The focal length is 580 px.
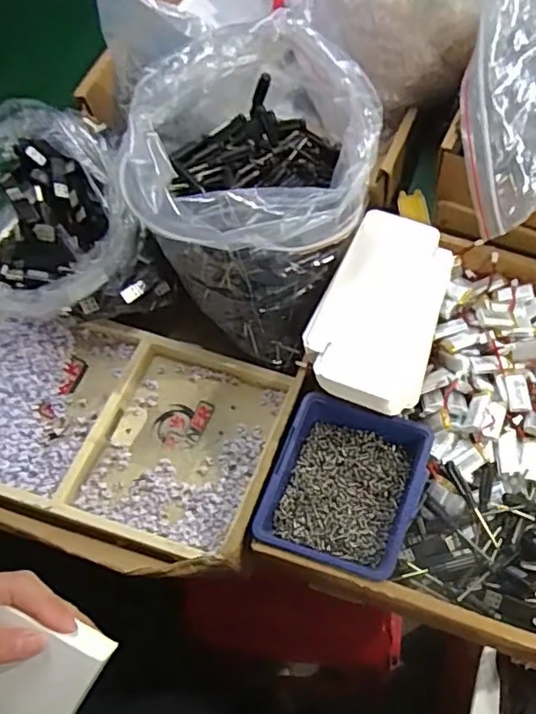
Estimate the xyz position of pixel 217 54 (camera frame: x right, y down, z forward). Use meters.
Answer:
(-0.034, -0.246, 0.553)

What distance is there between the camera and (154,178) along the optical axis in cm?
49.7

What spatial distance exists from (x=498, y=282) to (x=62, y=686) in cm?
51.6

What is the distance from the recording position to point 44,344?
25.71 inches

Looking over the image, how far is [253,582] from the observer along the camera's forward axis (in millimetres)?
745

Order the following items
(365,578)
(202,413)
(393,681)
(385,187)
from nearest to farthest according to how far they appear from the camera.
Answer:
(365,578), (202,413), (385,187), (393,681)

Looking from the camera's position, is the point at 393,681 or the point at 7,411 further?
the point at 393,681

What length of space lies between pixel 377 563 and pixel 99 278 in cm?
37.1

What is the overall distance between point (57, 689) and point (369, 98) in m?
0.477

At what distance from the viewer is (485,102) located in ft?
1.771

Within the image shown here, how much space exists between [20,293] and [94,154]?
0.143 meters

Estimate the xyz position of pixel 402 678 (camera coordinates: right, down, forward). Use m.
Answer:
(0.268, 0.653, 1.069)

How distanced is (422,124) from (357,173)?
1.038ft

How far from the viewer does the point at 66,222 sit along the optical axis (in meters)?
0.680

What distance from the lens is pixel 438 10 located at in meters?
0.619

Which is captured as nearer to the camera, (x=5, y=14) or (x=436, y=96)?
(x=436, y=96)

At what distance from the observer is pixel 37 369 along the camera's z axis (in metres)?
0.636

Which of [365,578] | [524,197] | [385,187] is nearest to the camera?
[365,578]

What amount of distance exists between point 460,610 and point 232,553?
193 mm

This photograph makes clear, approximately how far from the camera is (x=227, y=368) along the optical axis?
611mm

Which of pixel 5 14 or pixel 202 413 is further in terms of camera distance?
pixel 5 14

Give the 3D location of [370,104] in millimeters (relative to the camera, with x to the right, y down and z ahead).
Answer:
(85, -194, 491)

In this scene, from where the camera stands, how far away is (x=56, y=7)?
1.021m
